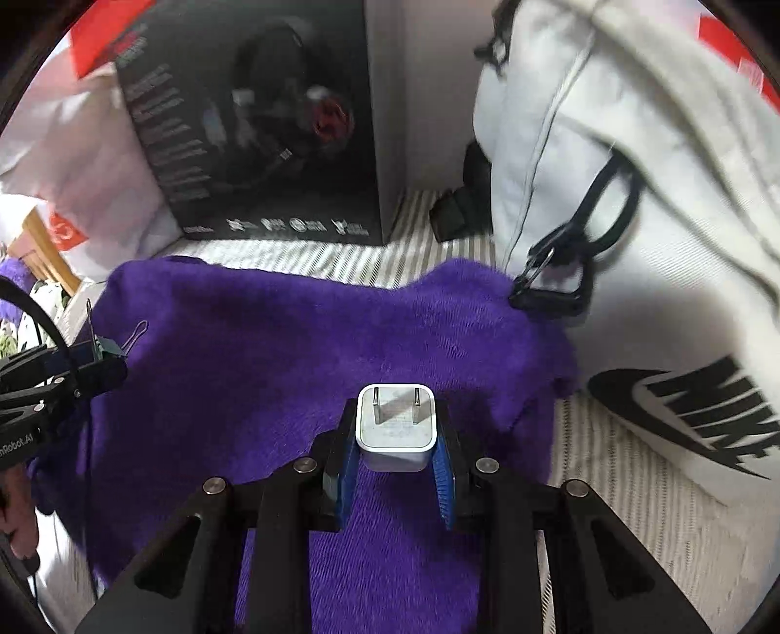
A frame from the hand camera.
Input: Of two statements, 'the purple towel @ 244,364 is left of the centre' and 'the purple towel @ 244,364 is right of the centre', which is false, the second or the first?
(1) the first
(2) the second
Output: (2)
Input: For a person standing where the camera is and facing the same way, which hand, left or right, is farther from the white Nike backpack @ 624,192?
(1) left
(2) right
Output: (1)
